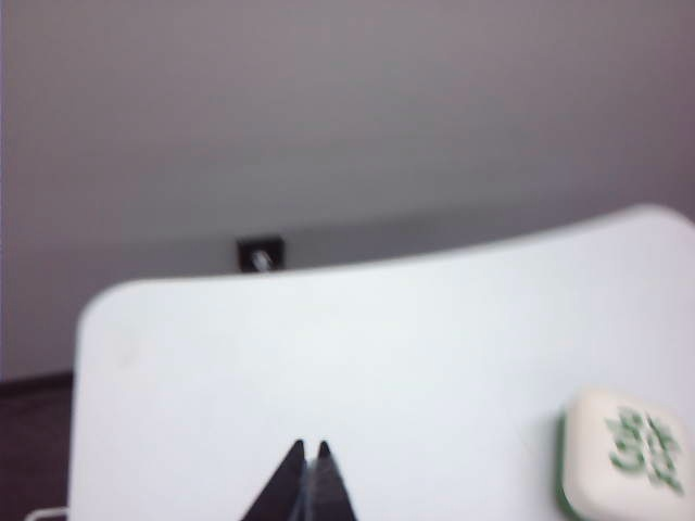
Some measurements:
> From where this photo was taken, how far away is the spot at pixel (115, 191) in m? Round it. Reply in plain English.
Somewhere near 0.75m.
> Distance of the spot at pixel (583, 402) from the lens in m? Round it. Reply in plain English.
Roughly 0.38m.
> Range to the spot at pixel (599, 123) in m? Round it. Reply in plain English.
It's 0.89m away.
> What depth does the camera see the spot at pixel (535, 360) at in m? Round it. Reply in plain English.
The spot at pixel (535, 360) sits about 0.47m away.
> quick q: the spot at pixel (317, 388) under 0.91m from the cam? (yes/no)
yes
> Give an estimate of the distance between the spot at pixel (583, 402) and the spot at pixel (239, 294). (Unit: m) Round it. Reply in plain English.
About 0.32m.
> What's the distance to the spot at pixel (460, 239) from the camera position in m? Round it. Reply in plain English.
It's about 1.06m away.
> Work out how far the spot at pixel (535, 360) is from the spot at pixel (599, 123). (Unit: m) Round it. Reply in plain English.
I get 0.60m.
